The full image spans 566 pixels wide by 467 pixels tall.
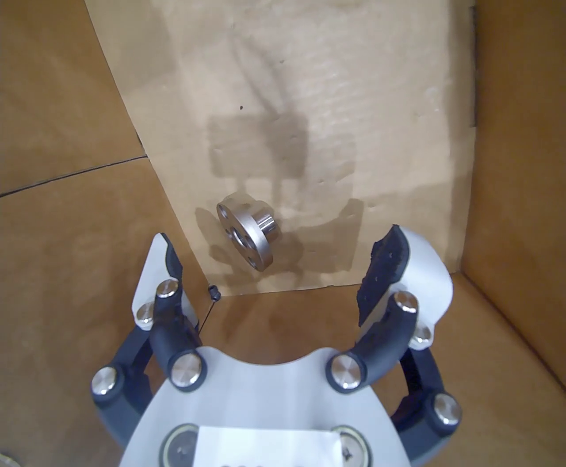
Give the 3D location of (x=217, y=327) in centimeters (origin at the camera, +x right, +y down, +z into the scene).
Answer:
(-5.0, 8.8, 18.3)

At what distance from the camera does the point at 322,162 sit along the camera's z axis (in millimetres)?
141

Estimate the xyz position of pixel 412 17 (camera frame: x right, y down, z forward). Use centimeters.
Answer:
(7.3, -11.0, 9.9)

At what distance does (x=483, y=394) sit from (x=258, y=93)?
0.206 m

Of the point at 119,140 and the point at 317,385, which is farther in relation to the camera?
the point at 119,140

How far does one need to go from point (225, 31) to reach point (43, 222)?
135 millimetres

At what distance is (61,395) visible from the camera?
0.259 ft

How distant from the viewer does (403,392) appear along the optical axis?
10.8cm

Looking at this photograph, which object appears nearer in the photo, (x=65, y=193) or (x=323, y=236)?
(x=65, y=193)

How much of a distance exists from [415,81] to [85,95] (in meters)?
0.190

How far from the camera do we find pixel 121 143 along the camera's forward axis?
136 millimetres

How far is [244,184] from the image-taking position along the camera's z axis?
0.511 ft

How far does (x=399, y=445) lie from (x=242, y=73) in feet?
0.557

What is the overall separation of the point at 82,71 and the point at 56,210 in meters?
0.086

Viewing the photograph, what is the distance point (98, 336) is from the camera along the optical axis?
101 millimetres

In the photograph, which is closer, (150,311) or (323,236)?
(150,311)

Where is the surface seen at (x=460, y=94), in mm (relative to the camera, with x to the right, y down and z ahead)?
(108, -76, 111)

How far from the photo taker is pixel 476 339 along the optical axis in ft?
0.384

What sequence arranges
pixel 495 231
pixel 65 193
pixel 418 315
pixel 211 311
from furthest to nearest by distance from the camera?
pixel 211 311 > pixel 495 231 > pixel 65 193 > pixel 418 315

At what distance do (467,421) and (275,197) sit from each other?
0.531ft

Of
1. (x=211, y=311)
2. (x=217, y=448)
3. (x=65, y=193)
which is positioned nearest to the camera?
(x=217, y=448)

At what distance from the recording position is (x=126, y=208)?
0.435 ft

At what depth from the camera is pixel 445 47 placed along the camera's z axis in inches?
4.04
